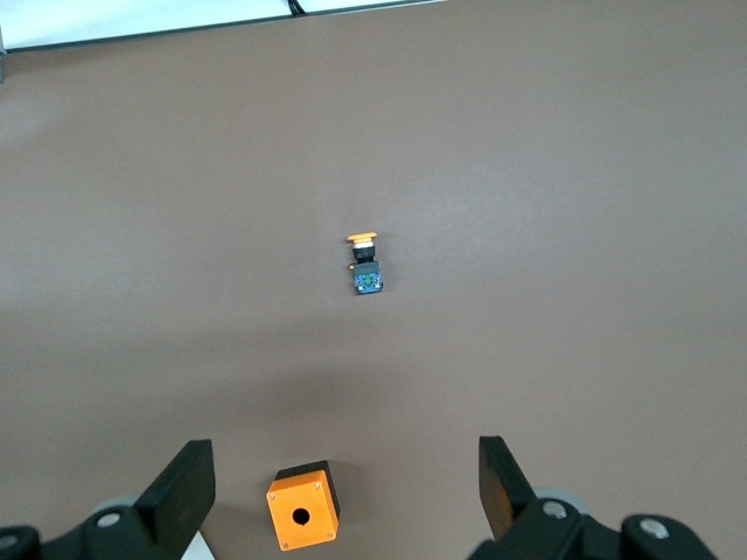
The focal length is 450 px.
how much do we translate the arm in the plane at right angles to the fingers to target the orange-capped button located at (364, 263)
Give it in inches. Leave out the unit. Positive means left and up.
Answer:
0.0, 1.4
From the tips of the fingers, how far forward along the approach axis is the orange-capped button located at (364, 263)? Give it in inches. Leave out the unit.
Answer:
16.8
